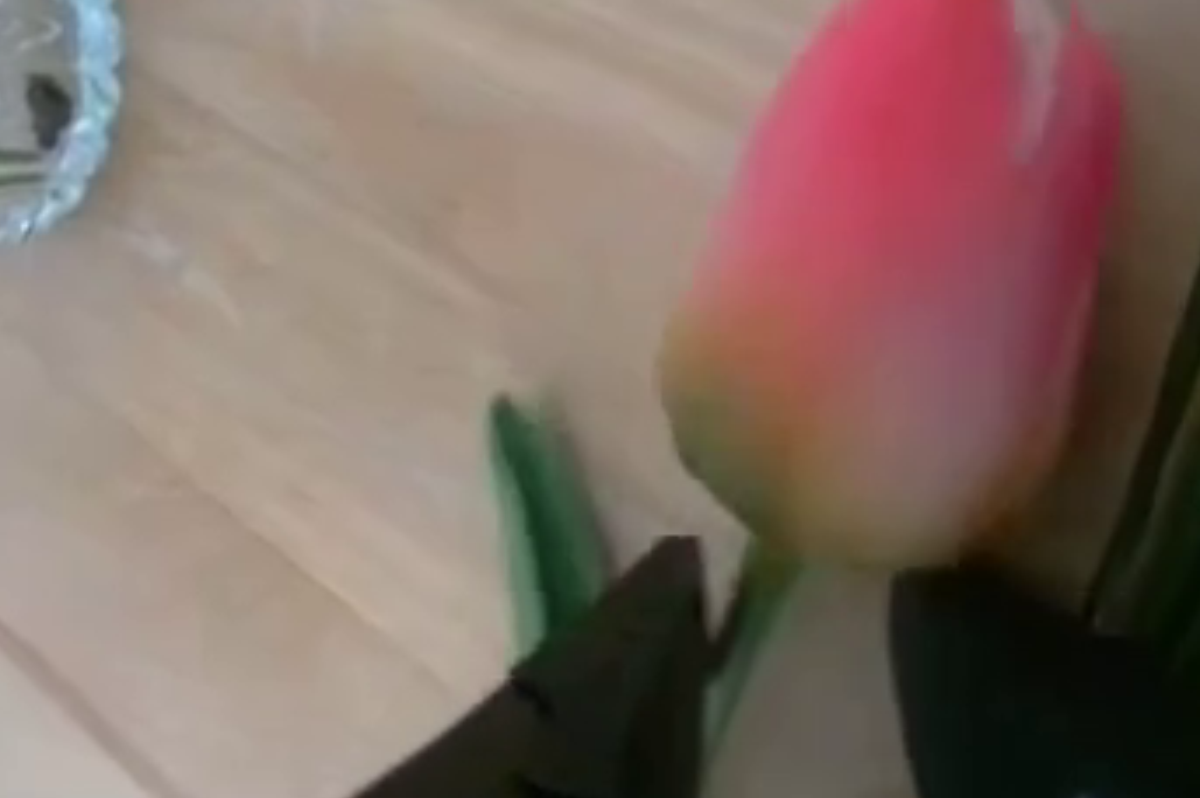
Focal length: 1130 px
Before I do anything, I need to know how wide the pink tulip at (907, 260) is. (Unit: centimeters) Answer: The width across the pink tulip at (907, 260) works out to 2.8 centimeters.
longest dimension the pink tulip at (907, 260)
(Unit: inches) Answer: At full length, the pink tulip at (907, 260) measures close to 1.6 inches.
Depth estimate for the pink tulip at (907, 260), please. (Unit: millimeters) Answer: The distance between the lens and the pink tulip at (907, 260) is 76 millimeters.
